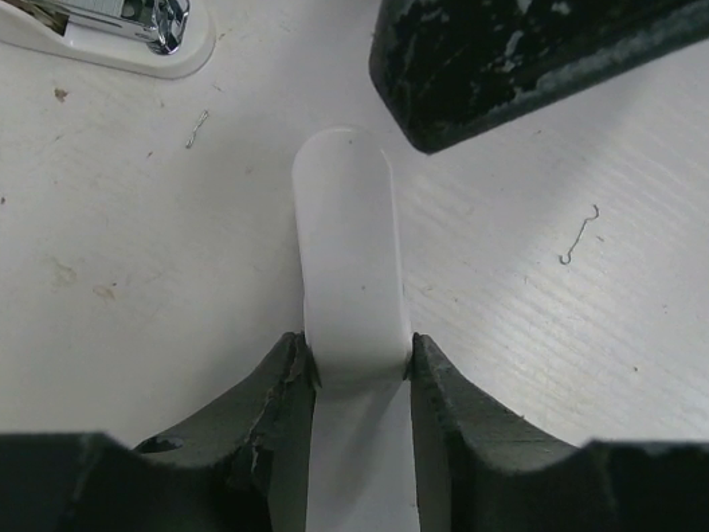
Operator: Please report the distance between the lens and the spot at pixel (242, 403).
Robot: 0.094 m
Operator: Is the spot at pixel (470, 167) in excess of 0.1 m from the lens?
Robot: yep
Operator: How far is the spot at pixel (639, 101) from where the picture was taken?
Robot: 0.163 m
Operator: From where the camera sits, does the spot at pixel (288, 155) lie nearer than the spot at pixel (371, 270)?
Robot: nope
